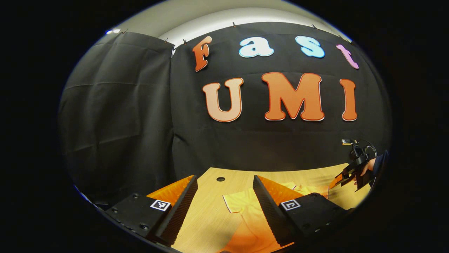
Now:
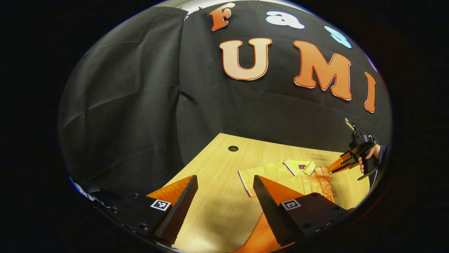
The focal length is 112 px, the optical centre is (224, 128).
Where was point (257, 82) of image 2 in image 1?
[235, 122]
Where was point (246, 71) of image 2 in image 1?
[225, 113]
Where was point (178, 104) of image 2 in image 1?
[173, 145]
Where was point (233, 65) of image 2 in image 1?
[214, 108]
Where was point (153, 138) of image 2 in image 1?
[154, 172]
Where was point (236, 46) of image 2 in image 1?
[215, 89]
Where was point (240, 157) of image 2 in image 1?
[226, 185]
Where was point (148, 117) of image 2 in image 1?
[149, 154]
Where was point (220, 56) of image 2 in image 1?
[204, 99]
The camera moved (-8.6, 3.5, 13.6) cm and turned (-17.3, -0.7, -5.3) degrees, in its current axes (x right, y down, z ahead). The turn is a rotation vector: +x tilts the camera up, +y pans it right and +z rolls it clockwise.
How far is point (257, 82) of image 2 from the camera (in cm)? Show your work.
In image 1: (235, 122)
Lens distortion: too large to triangulate
Estimated depth ≈ 54.1 cm
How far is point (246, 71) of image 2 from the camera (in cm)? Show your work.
In image 1: (225, 113)
Lens distortion: too large to triangulate
Estimated depth ≈ 54.0 cm
